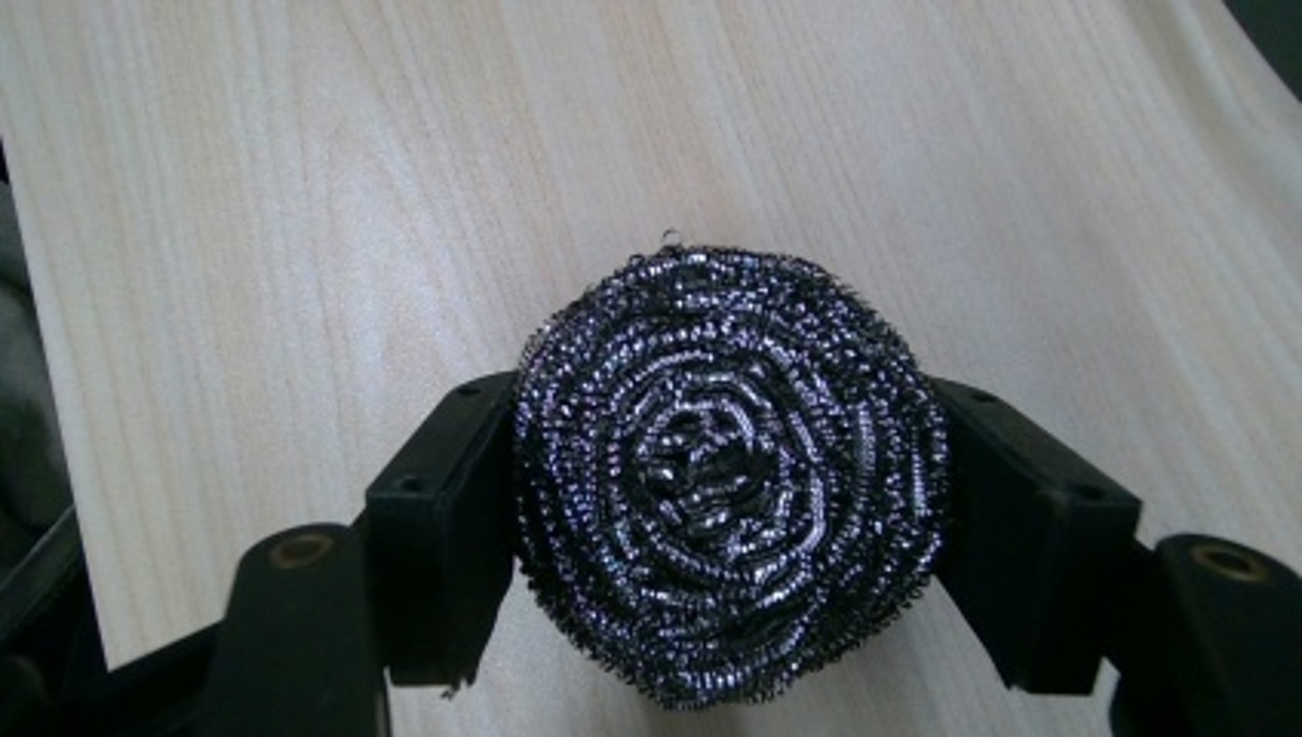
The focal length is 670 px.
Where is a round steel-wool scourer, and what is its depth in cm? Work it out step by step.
Location: (735, 449)
Edge pixels: (732, 250), (732, 698)
Apparent size = 698 - 250 = 448 px
True size ≈ 4.8 cm
Distance = focal length · true size / apparent size = 670 · 4.8 / 448 = 7.2 cm
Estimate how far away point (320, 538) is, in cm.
6.6
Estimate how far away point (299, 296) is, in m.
0.129
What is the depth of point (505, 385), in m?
0.088
